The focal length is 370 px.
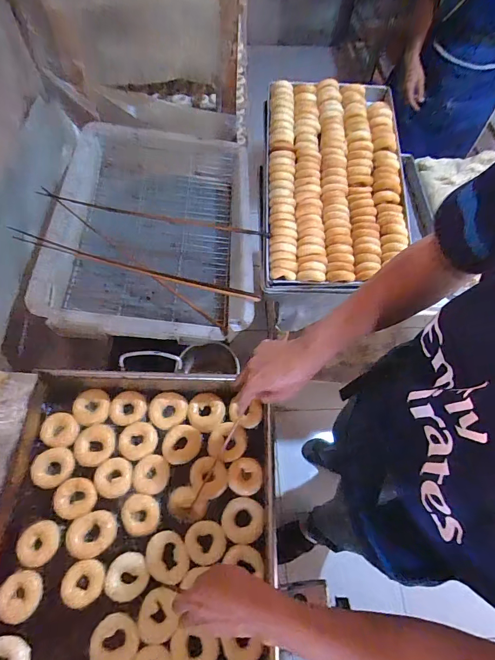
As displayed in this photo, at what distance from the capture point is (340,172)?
39.98 inches

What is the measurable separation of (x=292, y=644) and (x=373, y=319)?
42.7 cm

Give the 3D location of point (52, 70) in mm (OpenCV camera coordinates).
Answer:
(-540, -720, 1014)

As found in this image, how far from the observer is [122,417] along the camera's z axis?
76.8 centimetres

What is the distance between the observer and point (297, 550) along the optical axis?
1388mm

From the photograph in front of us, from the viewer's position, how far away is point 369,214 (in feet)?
3.21

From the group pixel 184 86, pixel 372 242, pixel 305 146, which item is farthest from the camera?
pixel 184 86

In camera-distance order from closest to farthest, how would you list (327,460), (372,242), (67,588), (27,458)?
1. (67,588)
2. (27,458)
3. (372,242)
4. (327,460)

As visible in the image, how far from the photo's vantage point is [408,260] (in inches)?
20.89

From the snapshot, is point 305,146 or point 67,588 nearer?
point 67,588

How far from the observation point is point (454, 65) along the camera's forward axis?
3.835ft

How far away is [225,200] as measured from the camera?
1149 millimetres

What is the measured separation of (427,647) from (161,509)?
1.513 feet

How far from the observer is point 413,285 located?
0.53 m

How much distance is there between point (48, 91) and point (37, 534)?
43.77 inches

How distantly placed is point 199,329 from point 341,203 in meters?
0.53

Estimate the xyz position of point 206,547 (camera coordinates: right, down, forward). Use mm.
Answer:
(-75, 393, 661)

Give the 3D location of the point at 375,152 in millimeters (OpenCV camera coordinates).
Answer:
(364, -504, 1039)

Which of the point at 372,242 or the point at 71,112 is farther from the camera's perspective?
the point at 71,112

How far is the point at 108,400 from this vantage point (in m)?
0.78

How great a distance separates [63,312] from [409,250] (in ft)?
2.21

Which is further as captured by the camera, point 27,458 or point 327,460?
point 327,460

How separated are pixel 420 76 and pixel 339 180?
51.9 centimetres
